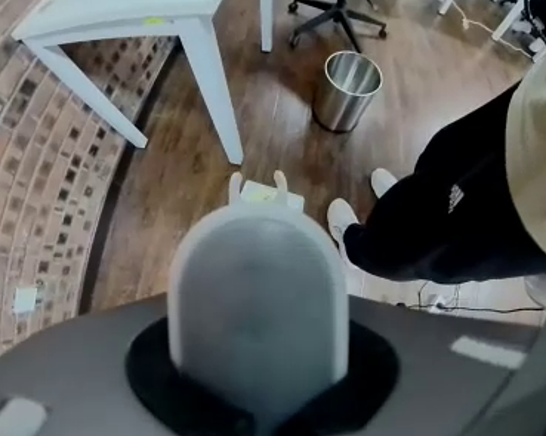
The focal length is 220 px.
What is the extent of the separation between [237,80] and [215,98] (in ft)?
2.245

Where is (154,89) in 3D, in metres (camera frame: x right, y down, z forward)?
(-0.625, -0.660, 0.948)

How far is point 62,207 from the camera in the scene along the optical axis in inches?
24.45

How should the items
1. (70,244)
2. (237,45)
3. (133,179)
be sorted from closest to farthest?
(70,244) < (133,179) < (237,45)

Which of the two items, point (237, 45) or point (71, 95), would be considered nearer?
point (71, 95)

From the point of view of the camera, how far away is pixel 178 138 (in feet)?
3.188

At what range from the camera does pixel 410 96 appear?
3.454ft

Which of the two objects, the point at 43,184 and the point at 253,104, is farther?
the point at 253,104

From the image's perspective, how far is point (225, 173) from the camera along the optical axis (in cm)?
96.3

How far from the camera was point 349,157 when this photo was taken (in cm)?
99.7

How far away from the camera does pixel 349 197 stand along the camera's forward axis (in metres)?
0.976

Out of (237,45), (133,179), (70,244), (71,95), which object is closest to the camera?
(71,95)

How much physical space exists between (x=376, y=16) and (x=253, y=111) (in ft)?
4.096

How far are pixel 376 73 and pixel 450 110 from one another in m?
0.699

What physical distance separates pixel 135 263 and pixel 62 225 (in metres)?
0.348

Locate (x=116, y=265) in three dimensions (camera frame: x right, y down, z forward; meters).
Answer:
(-0.696, 0.243, 0.890)

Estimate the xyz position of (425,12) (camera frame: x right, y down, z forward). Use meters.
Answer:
(1.341, -1.603, 1.179)

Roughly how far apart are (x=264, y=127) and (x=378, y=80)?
0.552 m

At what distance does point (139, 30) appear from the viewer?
0.906 feet

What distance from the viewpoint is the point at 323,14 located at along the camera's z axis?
95.3 cm

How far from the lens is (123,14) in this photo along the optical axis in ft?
0.771

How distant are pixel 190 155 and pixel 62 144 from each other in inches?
21.12
